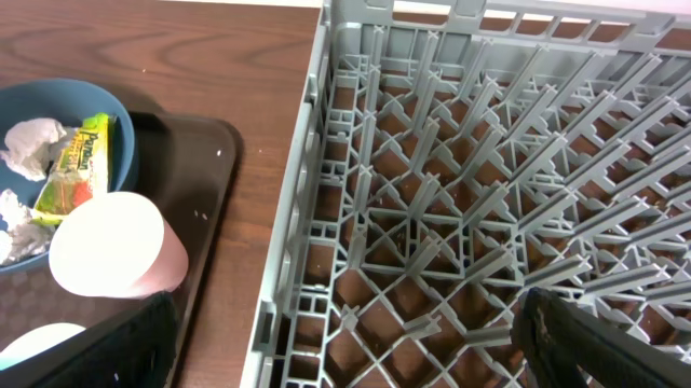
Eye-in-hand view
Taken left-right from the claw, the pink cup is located 16 centimetres to the left.
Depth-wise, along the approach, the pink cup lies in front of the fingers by 13 centimetres.
